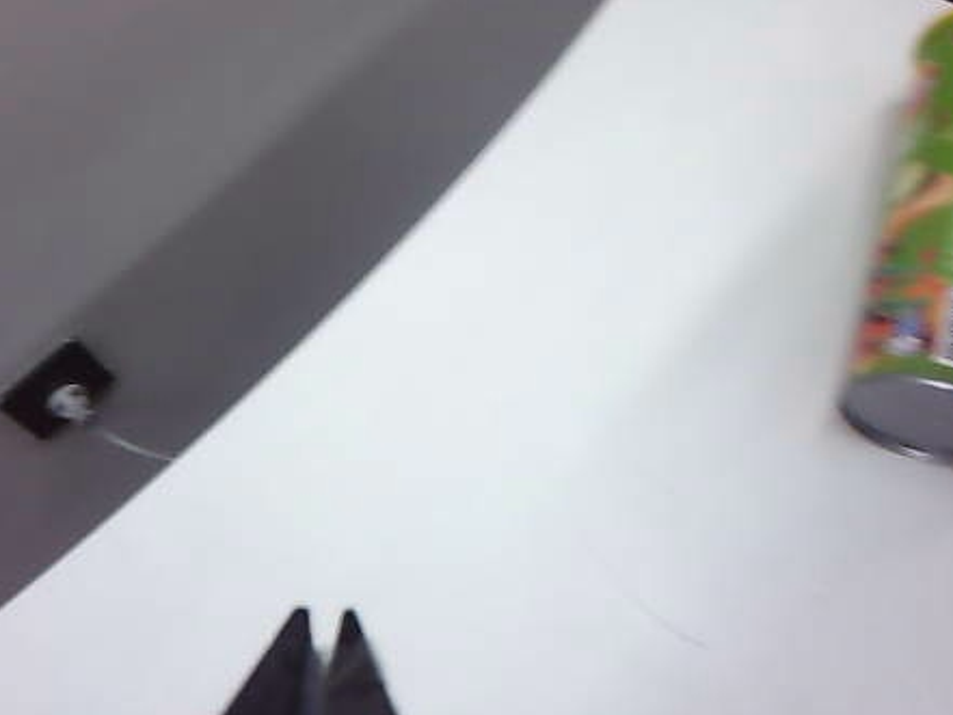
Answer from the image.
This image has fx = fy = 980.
gripper advance to level with the can @ (943,344)	255 millimetres
the can @ (943,344) side-to-side offset	right 211 millimetres
